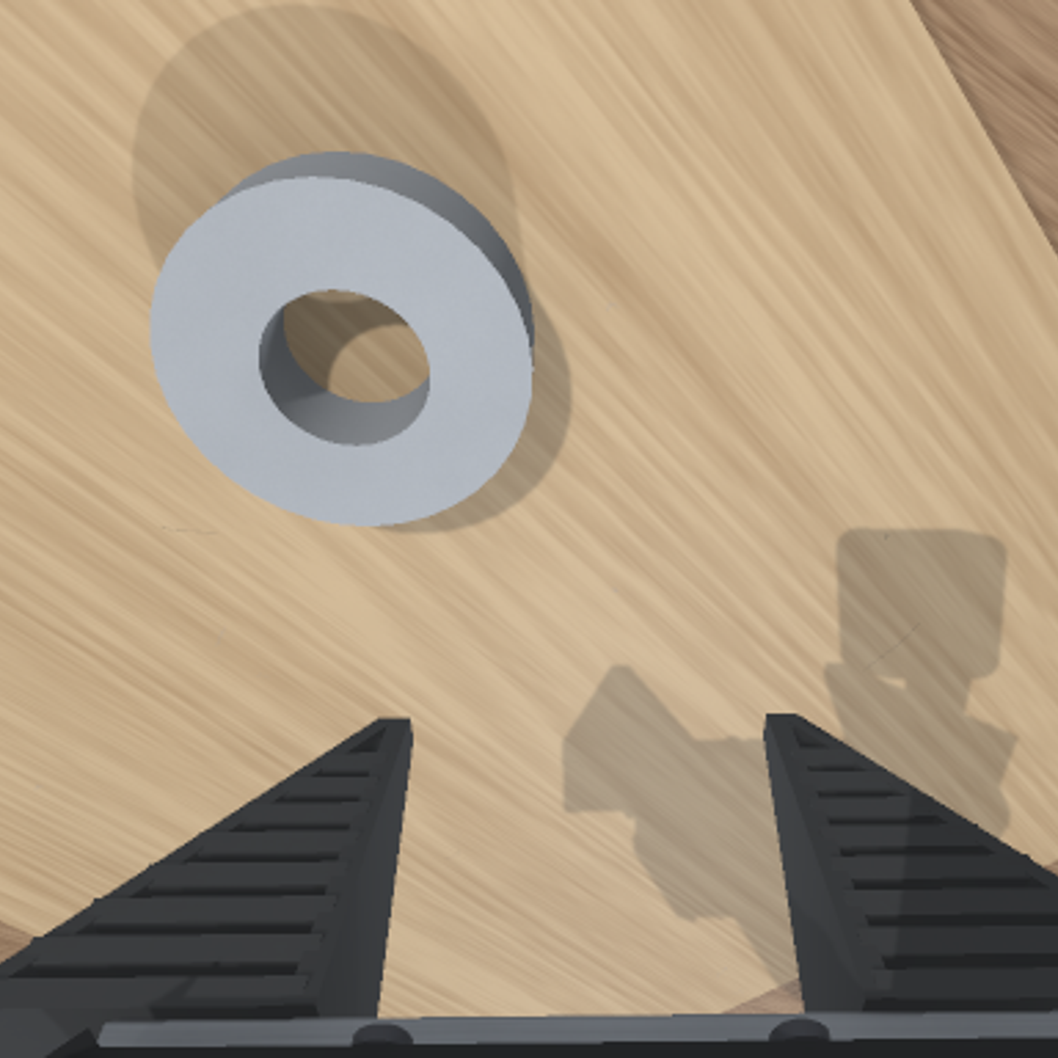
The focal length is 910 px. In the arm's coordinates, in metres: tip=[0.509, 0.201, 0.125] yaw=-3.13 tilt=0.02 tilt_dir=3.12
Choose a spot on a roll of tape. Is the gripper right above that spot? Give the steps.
Roll of tape: at (373, 252)
Where the gripper would land: (576, 417)
Gap right in the picture ≈ -0.035 m
Gap up in the picture ≈ 0.043 m
Picture right, in the arm's axes = (cos(yaw), sin(yaw)) = (cos(-3.13), sin(-3.13)) = (-1.000, -0.012)
Picture up, in the arm's axes = (-sin(yaw), cos(yaw)) = (0.012, -1.000)
Move = gap right × picture right + gap up × picture up = -0.035 × (-1.000, -0.012) + 0.043 × (0.012, -1.000) = (0.036, -0.043) m
New position = tip + move = (0.509, 0.201) + (0.036, -0.043) = (0.545, 0.158) m
Length of the move = √(0.036² + (-0.043)²) = 0.056 m
Lined up (within 0.02 m)? 0.056 ≥ 0.02, so no
